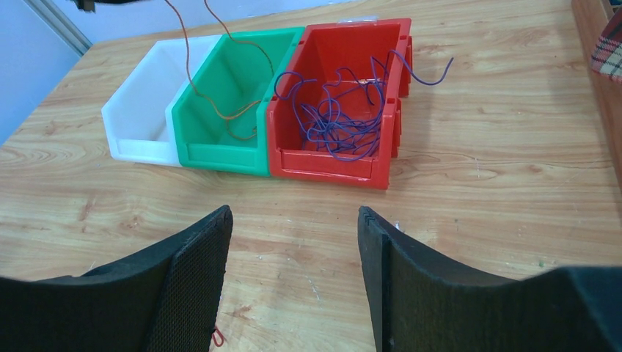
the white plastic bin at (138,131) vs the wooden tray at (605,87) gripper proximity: wooden tray
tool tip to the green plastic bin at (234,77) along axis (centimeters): 30.0
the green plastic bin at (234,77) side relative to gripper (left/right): left
